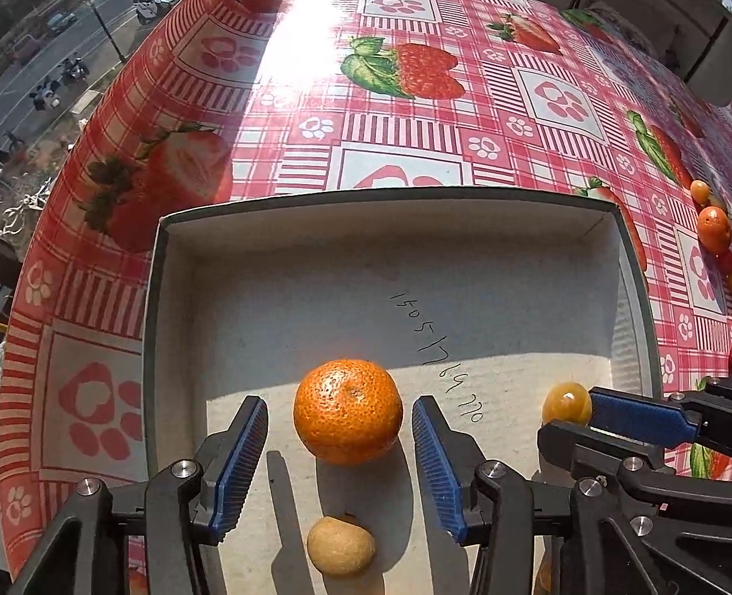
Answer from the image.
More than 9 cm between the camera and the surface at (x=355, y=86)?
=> yes
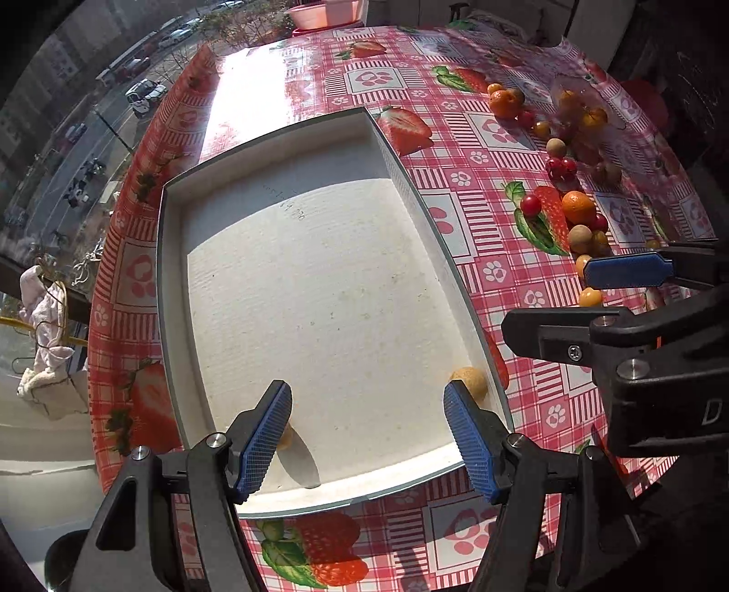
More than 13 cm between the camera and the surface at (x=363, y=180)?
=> yes
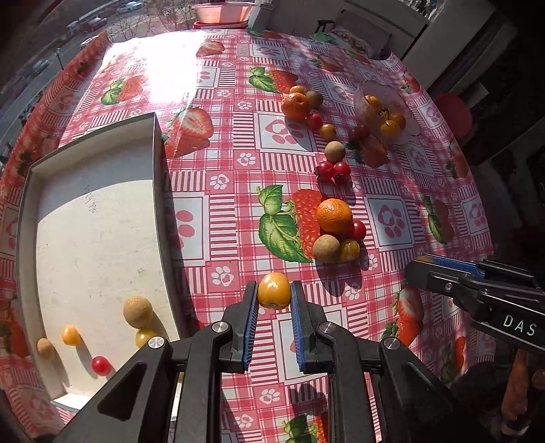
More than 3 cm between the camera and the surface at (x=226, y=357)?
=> yes
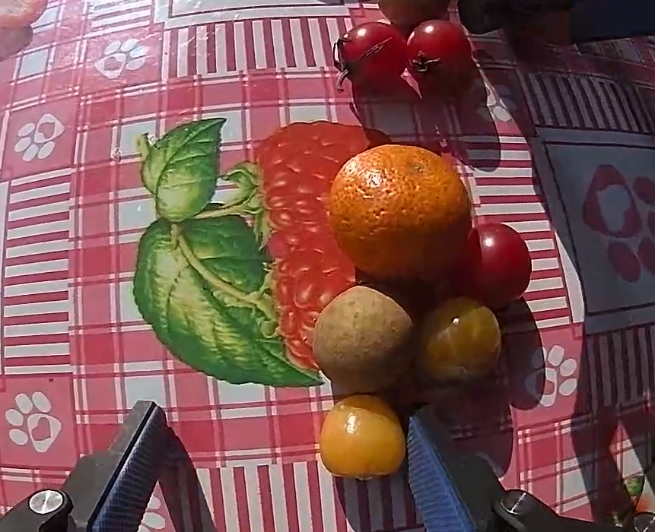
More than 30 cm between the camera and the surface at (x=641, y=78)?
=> no
